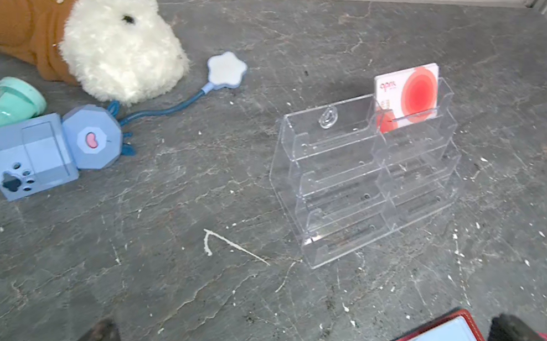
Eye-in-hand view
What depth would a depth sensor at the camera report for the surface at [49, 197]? 0.364m
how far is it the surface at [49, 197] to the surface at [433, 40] 0.585m
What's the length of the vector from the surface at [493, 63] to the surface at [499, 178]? 0.248m
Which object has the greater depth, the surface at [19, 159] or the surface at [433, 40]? the surface at [433, 40]
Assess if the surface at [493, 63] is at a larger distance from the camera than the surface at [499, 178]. yes
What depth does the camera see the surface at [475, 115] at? 0.519m
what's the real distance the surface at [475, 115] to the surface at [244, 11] 0.379m
